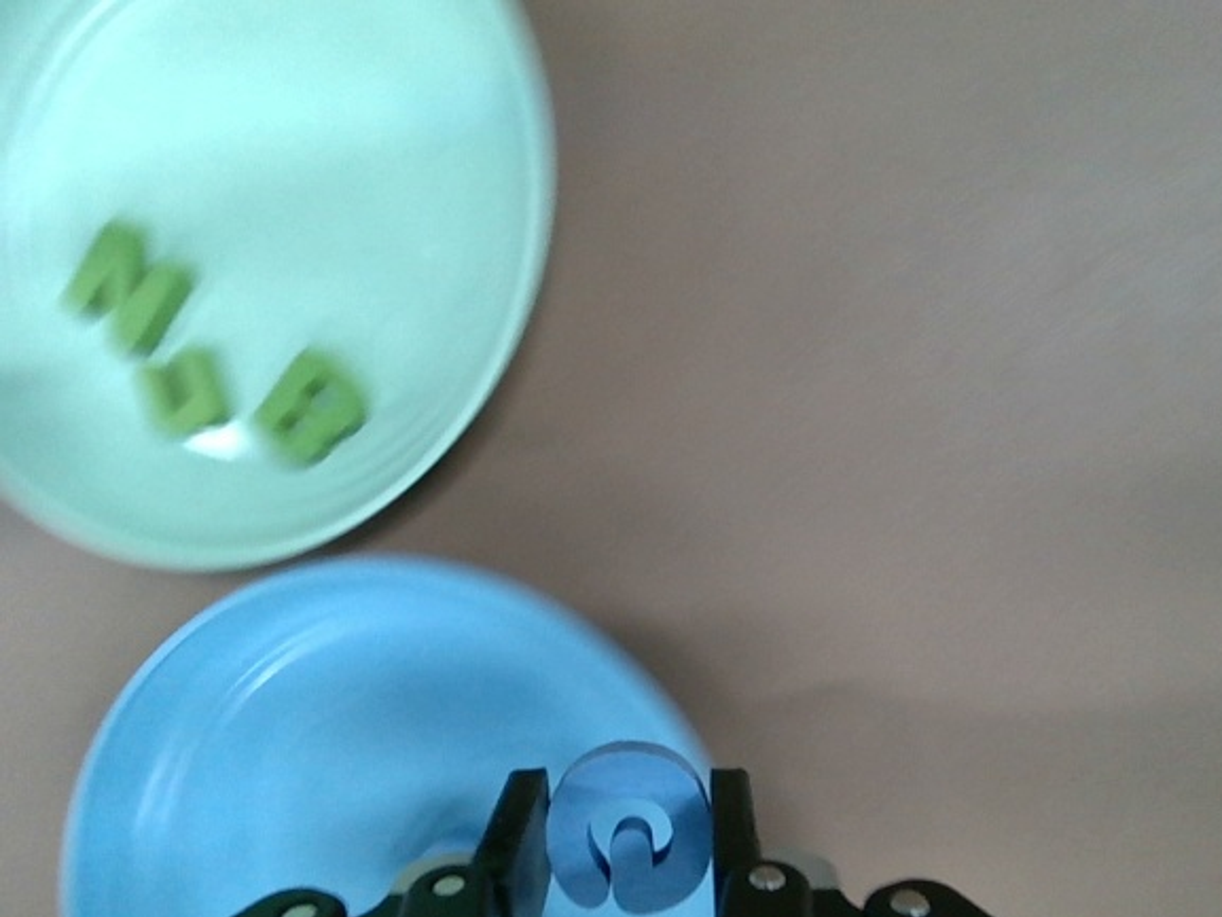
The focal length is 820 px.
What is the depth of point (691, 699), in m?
0.239
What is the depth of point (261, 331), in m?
0.259
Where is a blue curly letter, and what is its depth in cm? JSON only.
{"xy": [630, 829], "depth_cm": 14.6}
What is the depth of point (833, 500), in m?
0.231
